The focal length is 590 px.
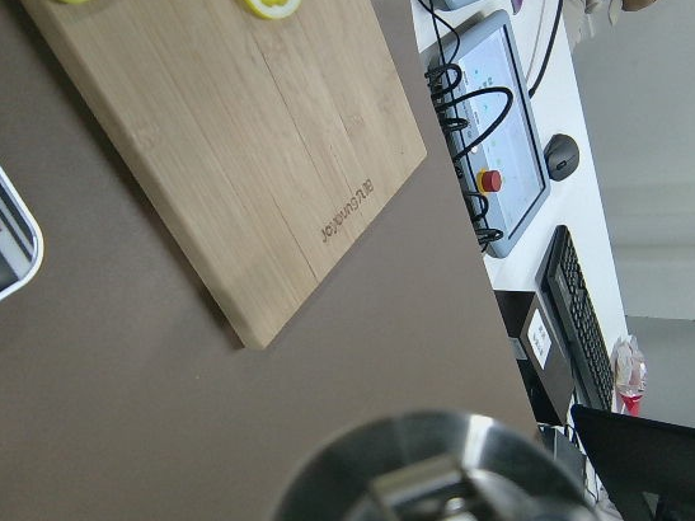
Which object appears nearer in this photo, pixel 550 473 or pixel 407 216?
pixel 550 473

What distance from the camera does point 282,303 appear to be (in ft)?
1.21

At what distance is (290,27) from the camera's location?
0.37 m

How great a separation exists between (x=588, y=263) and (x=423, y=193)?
802 millimetres

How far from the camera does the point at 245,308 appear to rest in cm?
34.7

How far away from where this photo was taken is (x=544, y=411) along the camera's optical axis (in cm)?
88.6

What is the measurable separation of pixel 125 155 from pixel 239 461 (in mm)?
196

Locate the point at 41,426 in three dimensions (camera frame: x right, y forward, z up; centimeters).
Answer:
(-14.3, 27.3, -7.7)

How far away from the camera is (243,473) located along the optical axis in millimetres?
368

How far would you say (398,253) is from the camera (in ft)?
1.63

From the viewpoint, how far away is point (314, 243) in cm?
39.2

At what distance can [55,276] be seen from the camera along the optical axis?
0.909ft

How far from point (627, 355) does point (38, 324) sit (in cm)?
133.9

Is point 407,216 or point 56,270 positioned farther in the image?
point 407,216

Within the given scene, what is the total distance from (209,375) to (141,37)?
18.9 centimetres

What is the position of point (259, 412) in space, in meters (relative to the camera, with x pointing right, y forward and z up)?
(-0.056, 0.377, -0.097)

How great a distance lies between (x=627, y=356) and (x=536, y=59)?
0.73m

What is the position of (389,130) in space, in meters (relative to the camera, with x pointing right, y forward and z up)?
(0.033, 0.458, 0.102)

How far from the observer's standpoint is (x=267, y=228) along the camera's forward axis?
14.18 inches

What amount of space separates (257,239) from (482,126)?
1.685 ft

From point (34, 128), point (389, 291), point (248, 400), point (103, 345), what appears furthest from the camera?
point (389, 291)

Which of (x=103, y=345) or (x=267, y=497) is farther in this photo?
(x=267, y=497)

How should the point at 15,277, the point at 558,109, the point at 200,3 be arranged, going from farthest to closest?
the point at 558,109, the point at 200,3, the point at 15,277
